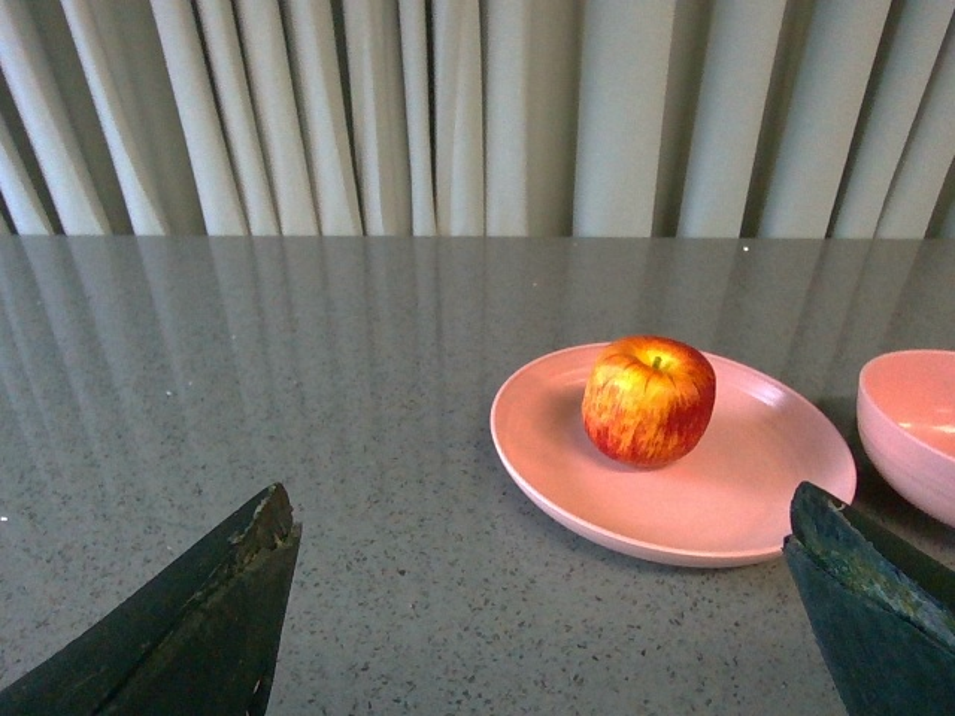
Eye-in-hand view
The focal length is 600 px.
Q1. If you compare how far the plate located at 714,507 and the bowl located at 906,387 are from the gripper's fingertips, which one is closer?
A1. plate

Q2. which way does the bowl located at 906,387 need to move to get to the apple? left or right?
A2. left

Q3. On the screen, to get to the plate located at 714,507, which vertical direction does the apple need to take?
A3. down

